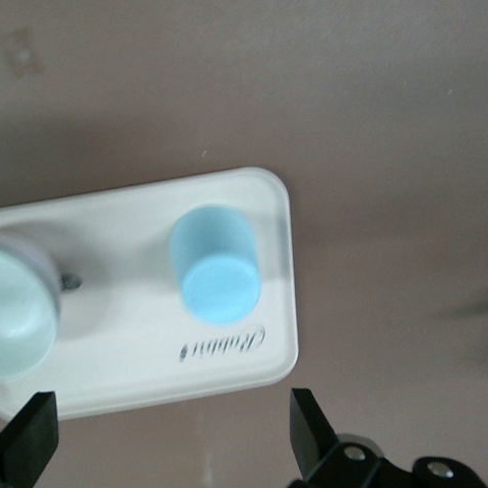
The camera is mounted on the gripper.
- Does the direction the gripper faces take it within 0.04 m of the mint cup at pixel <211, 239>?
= no
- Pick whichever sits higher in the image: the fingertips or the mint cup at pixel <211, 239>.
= the mint cup at pixel <211, 239>
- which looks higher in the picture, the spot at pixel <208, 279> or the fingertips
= the spot at pixel <208, 279>
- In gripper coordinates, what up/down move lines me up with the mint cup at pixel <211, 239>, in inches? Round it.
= up 2
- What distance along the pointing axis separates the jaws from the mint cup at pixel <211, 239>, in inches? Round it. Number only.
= 5
